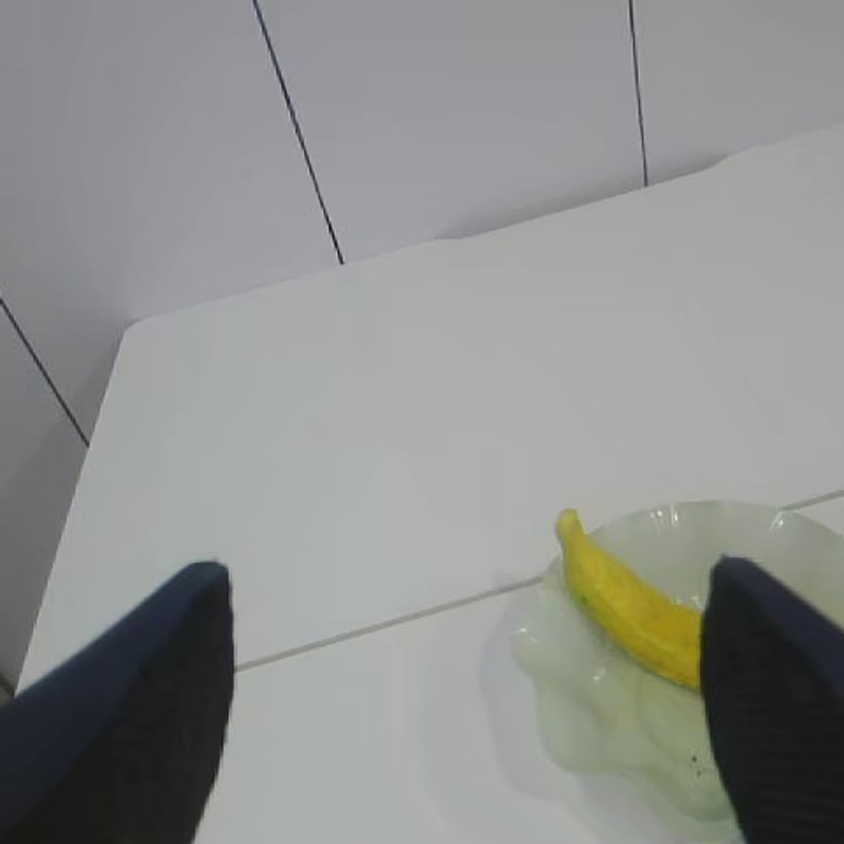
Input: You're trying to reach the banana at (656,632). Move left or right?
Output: right
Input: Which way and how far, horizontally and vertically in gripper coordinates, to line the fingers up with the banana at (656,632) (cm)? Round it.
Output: right: 12 centimetres / down: 24 centimetres
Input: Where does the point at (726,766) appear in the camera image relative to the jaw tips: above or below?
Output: below
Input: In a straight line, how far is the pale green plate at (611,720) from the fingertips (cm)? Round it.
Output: 42 centimetres
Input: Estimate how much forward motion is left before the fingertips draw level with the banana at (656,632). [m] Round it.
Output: 0.32 metres
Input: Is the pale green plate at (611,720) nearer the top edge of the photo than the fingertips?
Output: no
